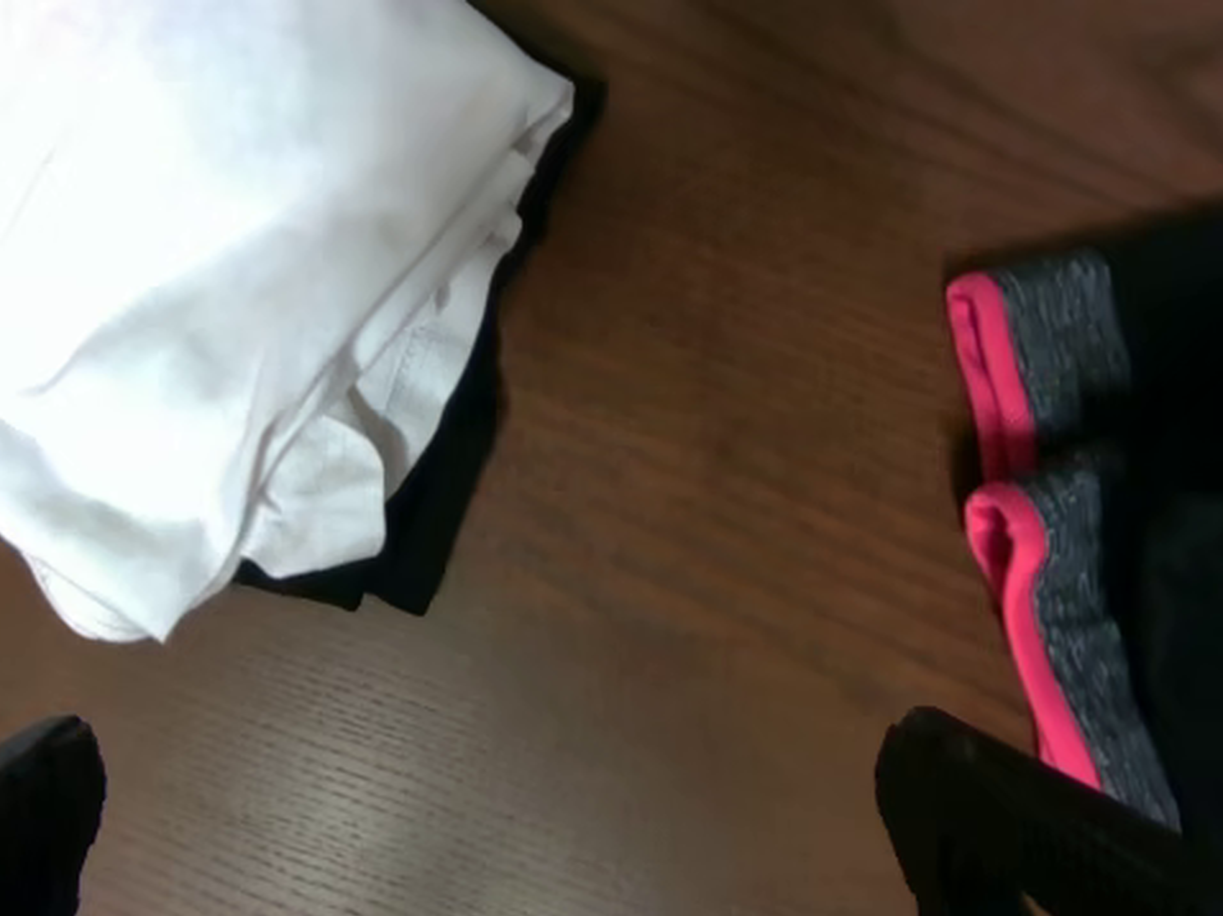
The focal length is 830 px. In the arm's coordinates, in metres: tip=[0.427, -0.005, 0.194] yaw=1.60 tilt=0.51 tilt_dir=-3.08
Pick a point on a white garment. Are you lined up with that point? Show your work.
White garment: at (113, 290)
Where the gripper would land: (498, 585)
Offset right in the image: about -0.103 m
Offset up in the image: about 0.085 m
Image right, in the arm's axes = (cos(yaw), sin(yaw)) = (cos(1.60), sin(1.60)) = (-0.029, 1.000)
Image up, in the arm's axes = (-sin(yaw), cos(yaw)) = (-1.000, -0.029)
Move = offset right * image right + offset up * image up = -0.103 * (-0.029, 1.000) + 0.085 * (-1.000, -0.029) = (-0.082, -0.105) m
New position = tip + move = (0.427, -0.005) + (-0.082, -0.105) = (0.345, -0.110) m
Distance to move = sqrt((-0.082)^2 + (-0.105)^2) = 0.133 m
Lined up (within 0.02 m)? 0.133 >= 0.02, so no
